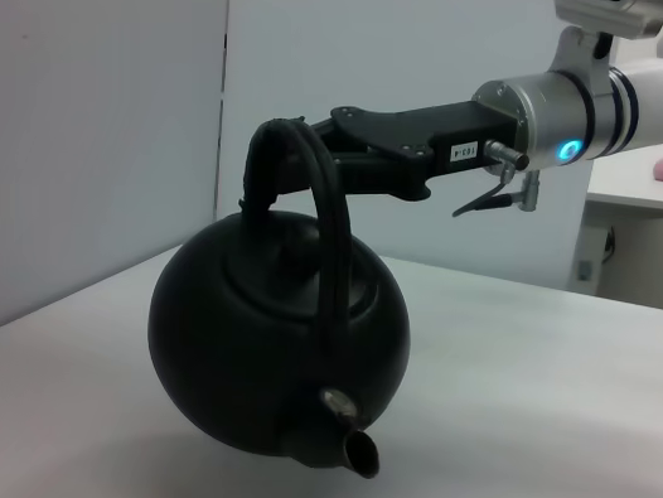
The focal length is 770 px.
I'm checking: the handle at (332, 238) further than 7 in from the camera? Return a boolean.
true
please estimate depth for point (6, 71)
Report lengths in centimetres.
That's 52.2 cm.
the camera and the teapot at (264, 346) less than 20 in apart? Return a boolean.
true
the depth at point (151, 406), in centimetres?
46.9 cm or so.
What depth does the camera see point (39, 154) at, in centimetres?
Looks like 57.0 cm.
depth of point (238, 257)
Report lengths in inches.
Approximately 13.2 in.
